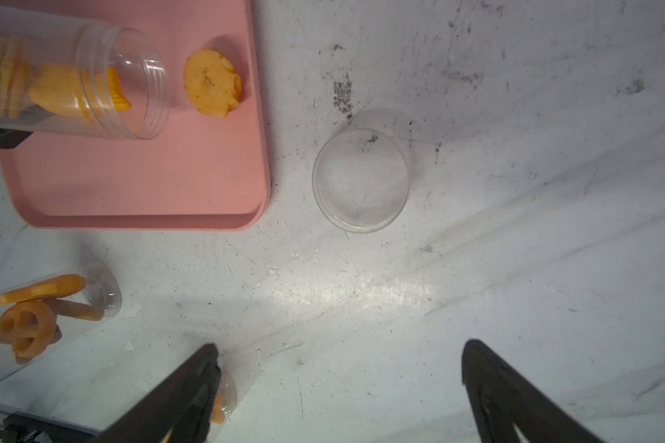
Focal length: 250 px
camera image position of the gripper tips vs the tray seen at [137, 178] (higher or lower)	lower
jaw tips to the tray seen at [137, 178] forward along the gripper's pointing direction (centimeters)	15.5
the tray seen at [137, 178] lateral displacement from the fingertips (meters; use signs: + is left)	+0.185
